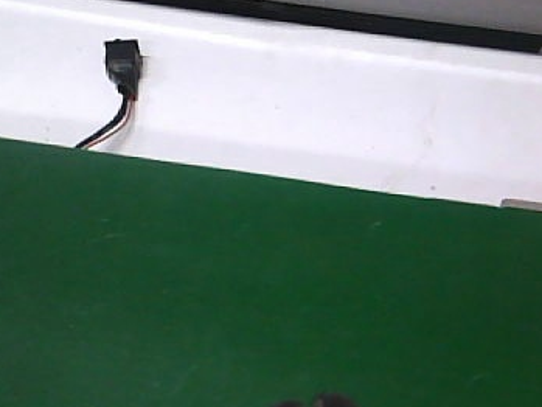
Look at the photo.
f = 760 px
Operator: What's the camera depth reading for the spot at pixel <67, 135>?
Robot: ~46.5 centimeters
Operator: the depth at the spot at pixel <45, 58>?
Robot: ~50.3 centimeters
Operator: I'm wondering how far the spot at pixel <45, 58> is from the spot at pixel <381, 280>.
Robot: ~29.1 centimeters
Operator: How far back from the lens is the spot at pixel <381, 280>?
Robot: ~32.0 centimeters
